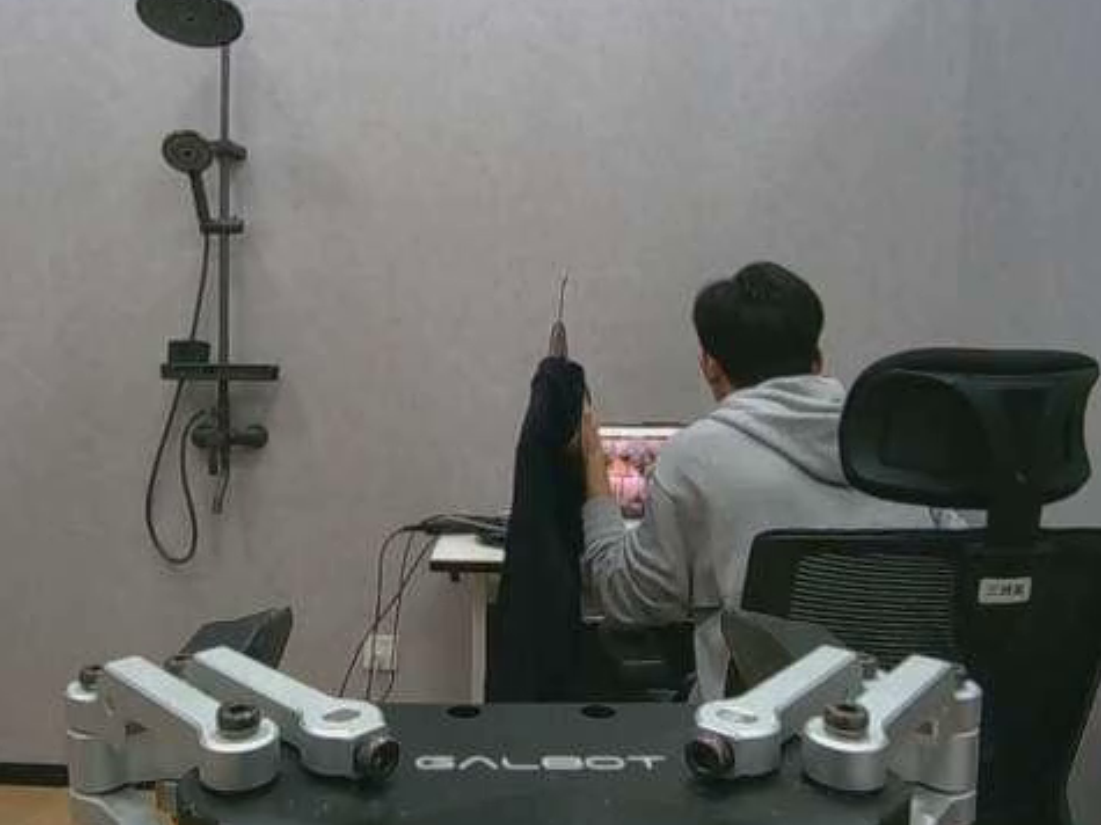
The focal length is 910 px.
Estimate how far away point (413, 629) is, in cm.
234.0
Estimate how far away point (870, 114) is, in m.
2.217
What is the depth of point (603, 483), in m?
1.429
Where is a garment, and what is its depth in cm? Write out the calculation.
Position in the image: (534, 624)
Endpoints: (509, 529), (581, 531)
Span in the image = sqrt((581 - 509)^2 + (531 - 529)^2) = 72 px
True span ≈ 11.0 cm
Distance = focal length * true span / span in the image = 910 * 11.0 / 72 = 139.0 cm
